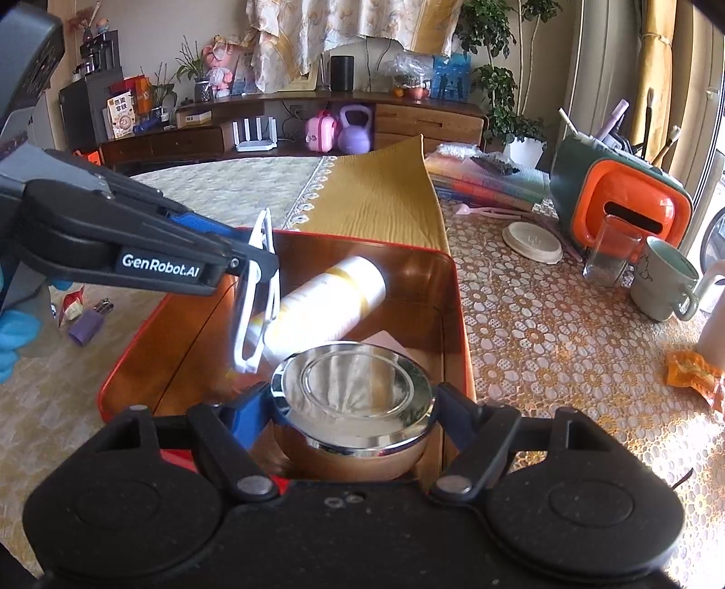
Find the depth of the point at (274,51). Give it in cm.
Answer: 140.5 centimeters.
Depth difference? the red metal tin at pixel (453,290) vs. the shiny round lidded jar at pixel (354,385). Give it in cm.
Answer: 9.1 centimeters.
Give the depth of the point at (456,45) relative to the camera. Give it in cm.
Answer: 120.5 centimeters.
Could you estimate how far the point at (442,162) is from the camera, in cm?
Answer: 46.4 centimeters.
